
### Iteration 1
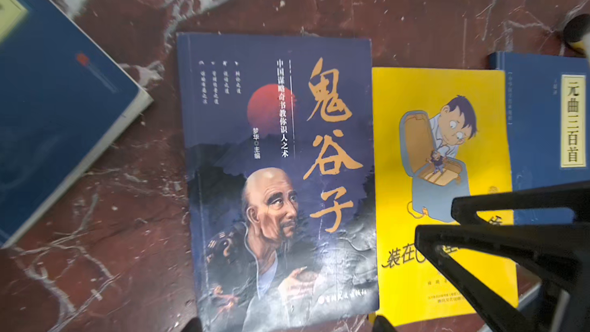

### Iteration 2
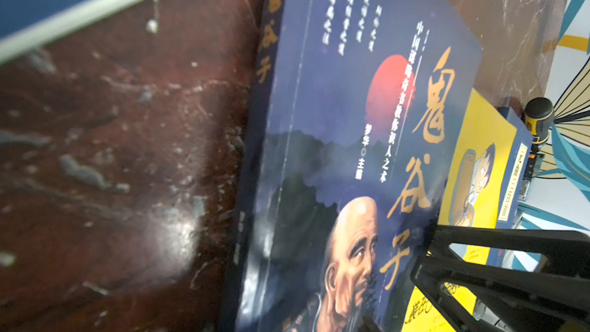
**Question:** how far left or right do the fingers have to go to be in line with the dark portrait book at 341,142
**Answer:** Maybe 2.0 centimetres to the right.

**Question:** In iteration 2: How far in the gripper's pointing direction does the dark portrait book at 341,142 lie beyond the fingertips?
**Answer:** 3.3 centimetres in the pointing direction.

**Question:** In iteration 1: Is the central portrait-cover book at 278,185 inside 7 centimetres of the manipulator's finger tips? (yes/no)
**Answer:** no

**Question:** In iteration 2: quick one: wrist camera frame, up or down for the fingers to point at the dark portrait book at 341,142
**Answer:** Looks like up.

